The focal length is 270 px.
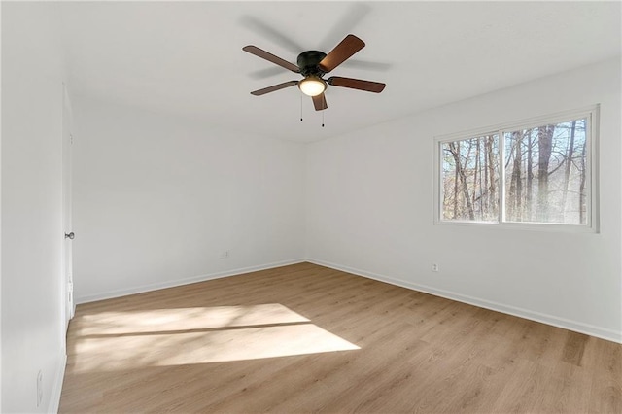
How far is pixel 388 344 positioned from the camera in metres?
2.33

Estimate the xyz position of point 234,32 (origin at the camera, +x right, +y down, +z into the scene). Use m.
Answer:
(-0.58, -1.33, 2.03)

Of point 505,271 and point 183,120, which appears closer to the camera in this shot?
point 505,271

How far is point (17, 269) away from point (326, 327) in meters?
2.27

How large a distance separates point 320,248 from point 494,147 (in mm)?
3361

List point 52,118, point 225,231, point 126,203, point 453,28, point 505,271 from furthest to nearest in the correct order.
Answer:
1. point 225,231
2. point 126,203
3. point 505,271
4. point 453,28
5. point 52,118

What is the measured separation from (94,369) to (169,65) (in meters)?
2.61

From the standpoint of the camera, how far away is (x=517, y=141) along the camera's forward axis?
3027mm

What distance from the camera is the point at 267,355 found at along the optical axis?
85.2 inches

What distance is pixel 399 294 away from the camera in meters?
3.58

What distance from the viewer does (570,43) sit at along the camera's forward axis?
2.17 m

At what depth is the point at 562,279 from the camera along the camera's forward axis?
2658 millimetres

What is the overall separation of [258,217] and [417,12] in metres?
3.90

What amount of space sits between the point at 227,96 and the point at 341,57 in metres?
1.75

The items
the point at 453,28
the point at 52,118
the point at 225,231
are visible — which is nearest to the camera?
the point at 52,118

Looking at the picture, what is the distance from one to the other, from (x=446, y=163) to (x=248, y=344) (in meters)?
3.27

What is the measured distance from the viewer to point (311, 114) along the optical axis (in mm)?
3852

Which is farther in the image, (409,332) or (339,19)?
(409,332)

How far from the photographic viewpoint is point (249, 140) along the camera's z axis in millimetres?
4824

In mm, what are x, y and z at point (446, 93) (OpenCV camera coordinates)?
(1602, -1338, 3143)

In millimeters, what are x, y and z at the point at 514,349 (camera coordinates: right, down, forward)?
(1721, 1204, 2248)

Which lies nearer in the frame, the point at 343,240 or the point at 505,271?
the point at 505,271

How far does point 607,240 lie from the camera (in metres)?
2.43
